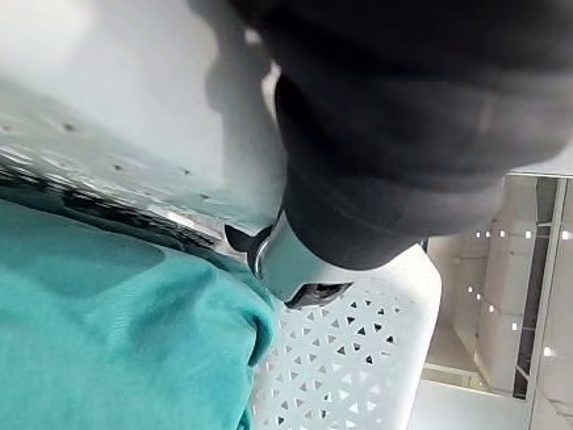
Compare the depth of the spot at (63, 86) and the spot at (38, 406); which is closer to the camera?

spot at (63, 86)

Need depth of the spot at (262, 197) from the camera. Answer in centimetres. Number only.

9.8

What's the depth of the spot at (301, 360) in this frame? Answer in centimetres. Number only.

22.5

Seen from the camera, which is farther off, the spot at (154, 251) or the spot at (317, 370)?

spot at (317, 370)

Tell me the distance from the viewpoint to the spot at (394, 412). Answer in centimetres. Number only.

20.6

